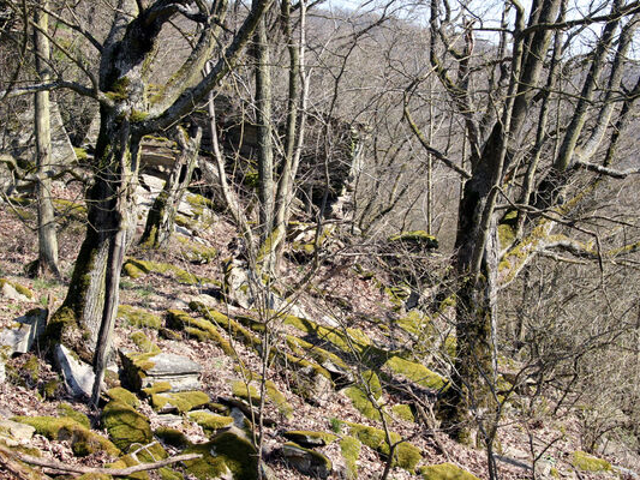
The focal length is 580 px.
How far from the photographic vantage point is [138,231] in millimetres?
12876

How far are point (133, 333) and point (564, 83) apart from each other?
8618 mm

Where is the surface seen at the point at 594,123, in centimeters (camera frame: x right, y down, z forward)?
(474, -202, 990)

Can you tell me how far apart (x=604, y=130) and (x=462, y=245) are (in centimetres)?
344

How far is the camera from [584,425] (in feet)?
33.3

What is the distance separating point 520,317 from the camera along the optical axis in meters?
9.07

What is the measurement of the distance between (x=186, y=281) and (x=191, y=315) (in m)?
1.98

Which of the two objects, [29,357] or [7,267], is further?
[7,267]

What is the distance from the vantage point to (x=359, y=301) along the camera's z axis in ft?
44.2

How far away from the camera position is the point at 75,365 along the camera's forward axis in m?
6.43

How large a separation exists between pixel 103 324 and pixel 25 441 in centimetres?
151

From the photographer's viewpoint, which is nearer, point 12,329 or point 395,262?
point 12,329

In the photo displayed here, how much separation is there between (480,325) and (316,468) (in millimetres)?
3229

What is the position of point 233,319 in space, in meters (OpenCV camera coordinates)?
(-1.33, 1.22, 8.88)

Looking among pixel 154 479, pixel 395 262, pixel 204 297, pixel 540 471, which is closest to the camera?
pixel 154 479

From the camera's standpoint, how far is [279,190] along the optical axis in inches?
469

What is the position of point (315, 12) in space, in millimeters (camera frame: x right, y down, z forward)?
(-103, -4949, 12565)

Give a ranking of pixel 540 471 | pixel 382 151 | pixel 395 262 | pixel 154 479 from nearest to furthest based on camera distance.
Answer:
1. pixel 154 479
2. pixel 540 471
3. pixel 395 262
4. pixel 382 151

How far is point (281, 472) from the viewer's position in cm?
602

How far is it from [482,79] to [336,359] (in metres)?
10.9

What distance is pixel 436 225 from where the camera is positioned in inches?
955

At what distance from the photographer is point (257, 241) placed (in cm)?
1002

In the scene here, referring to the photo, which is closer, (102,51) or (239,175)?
(102,51)
